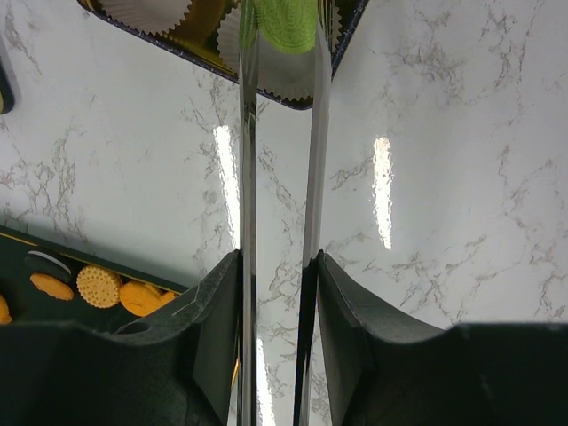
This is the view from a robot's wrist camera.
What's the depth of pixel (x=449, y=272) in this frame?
From the lens, pixel (x=449, y=272) is about 289 millimetres away.
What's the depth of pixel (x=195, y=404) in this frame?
From the lens, pixel (x=195, y=404) is about 69 millimetres away.
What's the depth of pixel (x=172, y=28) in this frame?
From the lens, pixel (x=172, y=28) is about 228 millimetres away.
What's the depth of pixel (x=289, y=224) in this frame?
From the lens, pixel (x=289, y=224) is about 300 millimetres away.
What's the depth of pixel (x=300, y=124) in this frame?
From the lens, pixel (x=300, y=124) is about 271 millimetres away.
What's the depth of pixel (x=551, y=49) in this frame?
From the lens, pixel (x=551, y=49) is about 227 millimetres away.
